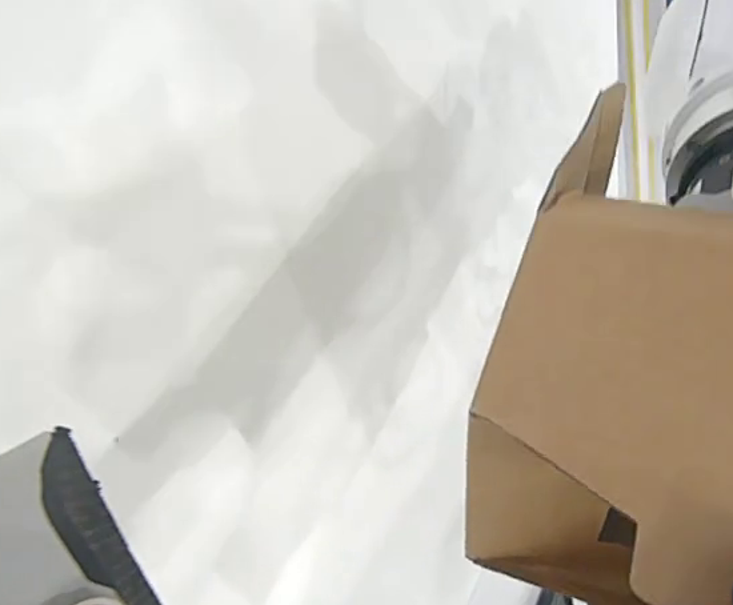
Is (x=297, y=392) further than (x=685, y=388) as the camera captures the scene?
Yes

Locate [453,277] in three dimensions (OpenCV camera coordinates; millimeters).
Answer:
(48, -14, 362)

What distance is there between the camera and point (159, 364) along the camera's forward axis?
0.196m

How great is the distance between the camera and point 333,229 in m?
0.268

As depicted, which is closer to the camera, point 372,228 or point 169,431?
point 169,431

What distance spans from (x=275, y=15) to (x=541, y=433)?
6.62 inches

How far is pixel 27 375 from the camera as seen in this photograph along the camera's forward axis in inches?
6.38

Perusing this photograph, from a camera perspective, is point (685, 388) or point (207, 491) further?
point (207, 491)

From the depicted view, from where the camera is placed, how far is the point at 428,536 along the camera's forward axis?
0.356 metres

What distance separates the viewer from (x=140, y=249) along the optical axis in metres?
0.192

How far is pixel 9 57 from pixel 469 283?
10.28 inches

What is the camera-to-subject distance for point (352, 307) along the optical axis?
0.280 meters

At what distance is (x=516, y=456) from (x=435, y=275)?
0.186 metres

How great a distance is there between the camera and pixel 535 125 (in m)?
0.452

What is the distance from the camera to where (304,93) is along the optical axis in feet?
0.823

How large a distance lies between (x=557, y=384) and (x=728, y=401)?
0.039m

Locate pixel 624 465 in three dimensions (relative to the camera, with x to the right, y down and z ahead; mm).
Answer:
(56, 35, 131)

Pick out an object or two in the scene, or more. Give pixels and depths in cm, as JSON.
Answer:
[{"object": "carton", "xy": [653, 396], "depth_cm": 14.1}]
